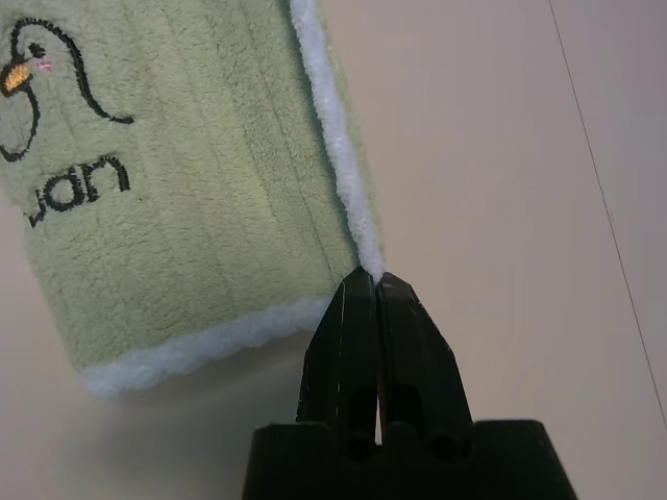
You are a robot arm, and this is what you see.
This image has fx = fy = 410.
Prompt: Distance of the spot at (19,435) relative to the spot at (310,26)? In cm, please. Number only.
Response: 15.5

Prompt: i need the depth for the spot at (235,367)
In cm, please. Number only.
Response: 15.3

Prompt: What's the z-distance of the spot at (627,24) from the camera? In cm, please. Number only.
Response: 41.0

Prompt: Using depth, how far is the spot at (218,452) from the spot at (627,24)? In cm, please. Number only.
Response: 52.3

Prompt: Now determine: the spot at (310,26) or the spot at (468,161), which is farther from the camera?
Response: spot at (468,161)

